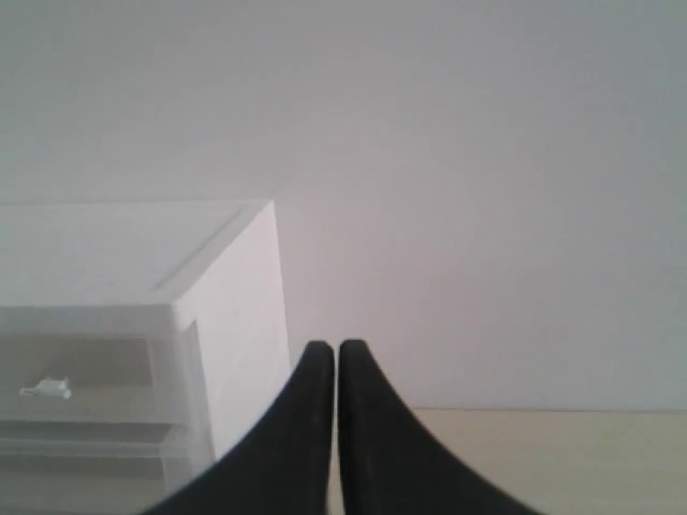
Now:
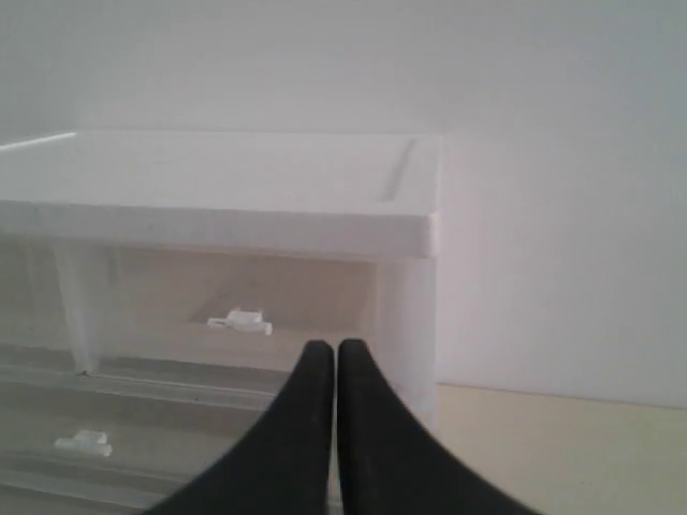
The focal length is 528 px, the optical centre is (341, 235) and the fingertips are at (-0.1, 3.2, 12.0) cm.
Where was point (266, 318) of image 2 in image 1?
[69, 384]
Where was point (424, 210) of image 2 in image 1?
[171, 298]
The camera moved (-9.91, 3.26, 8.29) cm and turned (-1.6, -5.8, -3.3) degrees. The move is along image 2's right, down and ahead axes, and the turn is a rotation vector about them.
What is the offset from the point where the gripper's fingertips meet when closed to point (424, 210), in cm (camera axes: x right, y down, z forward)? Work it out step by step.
Match in image 1: (171, 298)
Lens distortion: small
Corrected for the turn = (171, 298) rotated by (1.6, 5.8, 3.3) degrees = (226, 274)
Shift in x = 226 - 424 = -198 px
Pixels from centre = 226 - 341 = -115 px
Depth = (focal length * move right - pixels from centre * move ahead) / shift = (528 * (-9.91) - (-115) * 8.29) / (-198) = (-5232.48 - (-953.35)) / (-198) = -4279.13 / (-198) = 21.6 cm
Right of the camera = (x - centre x) * depth / focal length = (424 - 341) * 21.6 / 528 = 3.4 cm
Down from the camera = (y - centre y) * depth / focal length = (210 - 235) * 21.6 / 528 = -1.0 cm
From the fingertips = (right, down, depth) - fingertips = (3.4, -1.0, 21.6) - (-0.1, 3.2, 12.0) = (3.5, -4.2, 9.6) cm
Is that point where the fingertips would close? no
